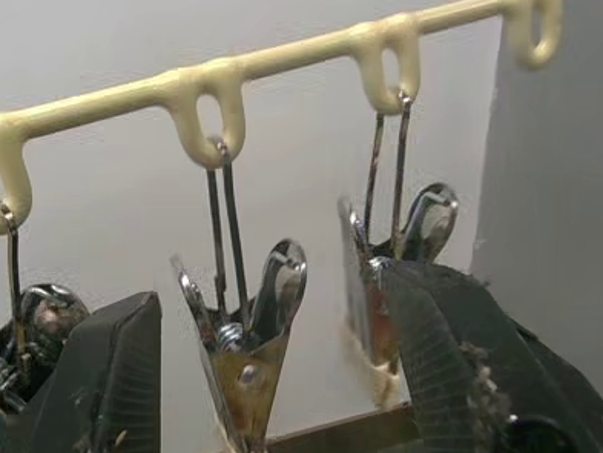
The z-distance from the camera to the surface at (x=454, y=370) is 7.7 cm.
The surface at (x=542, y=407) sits 6.9 cm from the camera.
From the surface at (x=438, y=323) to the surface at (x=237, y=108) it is 12.0 cm.
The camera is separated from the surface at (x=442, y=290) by 8.8 cm.
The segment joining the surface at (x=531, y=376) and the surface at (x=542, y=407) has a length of 0.4 cm.
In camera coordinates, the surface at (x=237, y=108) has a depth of 18.5 cm.
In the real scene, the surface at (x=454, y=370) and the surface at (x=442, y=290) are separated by 1.4 cm, point to point.
